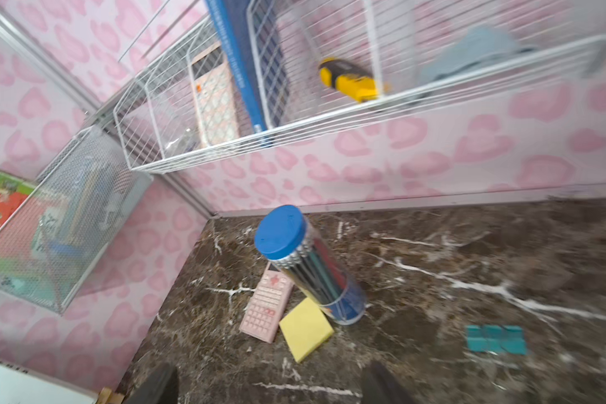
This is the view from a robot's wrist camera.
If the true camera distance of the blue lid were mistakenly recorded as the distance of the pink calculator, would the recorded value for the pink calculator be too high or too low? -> too low
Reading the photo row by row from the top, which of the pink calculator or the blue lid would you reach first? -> the blue lid
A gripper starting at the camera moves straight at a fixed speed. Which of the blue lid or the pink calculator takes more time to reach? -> the pink calculator
